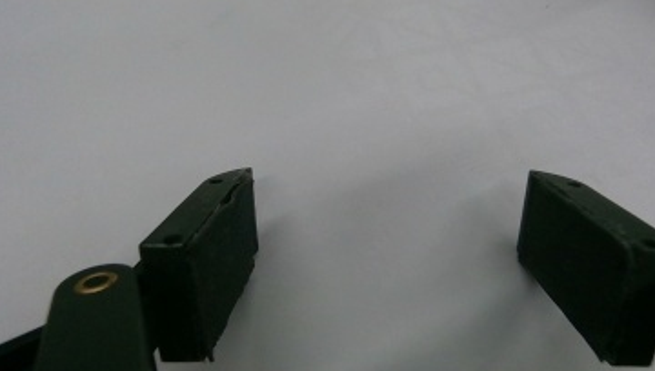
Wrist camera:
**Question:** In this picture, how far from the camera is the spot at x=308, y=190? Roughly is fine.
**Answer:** about 119 mm

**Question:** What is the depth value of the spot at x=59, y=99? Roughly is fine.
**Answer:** about 141 mm

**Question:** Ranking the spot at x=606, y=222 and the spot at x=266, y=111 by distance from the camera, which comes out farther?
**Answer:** the spot at x=266, y=111

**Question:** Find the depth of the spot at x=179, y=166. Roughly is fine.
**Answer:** about 125 mm

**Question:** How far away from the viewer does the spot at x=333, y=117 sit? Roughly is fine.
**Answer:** about 131 mm

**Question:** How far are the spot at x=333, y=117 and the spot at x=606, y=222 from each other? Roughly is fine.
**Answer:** about 86 mm

